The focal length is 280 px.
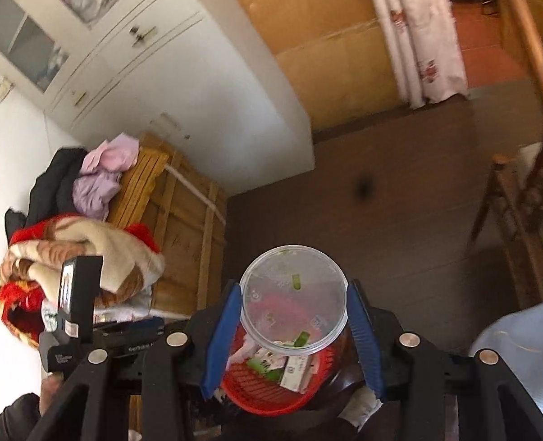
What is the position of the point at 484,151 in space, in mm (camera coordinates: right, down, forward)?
(934, -308, 935)

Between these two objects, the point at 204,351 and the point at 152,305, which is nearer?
the point at 204,351

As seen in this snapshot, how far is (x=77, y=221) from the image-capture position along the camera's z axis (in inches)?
24.31

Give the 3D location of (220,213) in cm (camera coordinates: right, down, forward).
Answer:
(-25.3, -3.3, 135.2)

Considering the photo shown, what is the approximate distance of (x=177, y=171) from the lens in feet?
3.68

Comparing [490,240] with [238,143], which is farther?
[238,143]

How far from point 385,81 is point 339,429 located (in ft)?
5.00

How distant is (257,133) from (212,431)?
48.49 inches

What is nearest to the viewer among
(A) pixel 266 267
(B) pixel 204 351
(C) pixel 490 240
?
(B) pixel 204 351

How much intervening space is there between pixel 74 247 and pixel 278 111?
85.2cm

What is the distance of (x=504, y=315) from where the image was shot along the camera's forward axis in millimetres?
655

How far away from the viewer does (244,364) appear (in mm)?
500

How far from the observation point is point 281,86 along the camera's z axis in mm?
1143

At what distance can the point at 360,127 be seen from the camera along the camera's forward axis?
1.37m

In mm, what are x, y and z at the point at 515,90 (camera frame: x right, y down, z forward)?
(1335, -730, 959)

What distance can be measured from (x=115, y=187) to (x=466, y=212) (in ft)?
4.20

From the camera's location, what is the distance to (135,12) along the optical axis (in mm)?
603

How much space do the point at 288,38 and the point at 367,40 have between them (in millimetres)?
373

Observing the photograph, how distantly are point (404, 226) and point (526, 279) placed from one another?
0.57m

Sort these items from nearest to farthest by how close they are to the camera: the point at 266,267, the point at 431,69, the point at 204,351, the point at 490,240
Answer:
the point at 204,351
the point at 266,267
the point at 490,240
the point at 431,69

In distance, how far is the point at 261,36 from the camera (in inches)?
41.65

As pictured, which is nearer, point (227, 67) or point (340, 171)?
point (227, 67)

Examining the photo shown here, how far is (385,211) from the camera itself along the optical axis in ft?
3.47
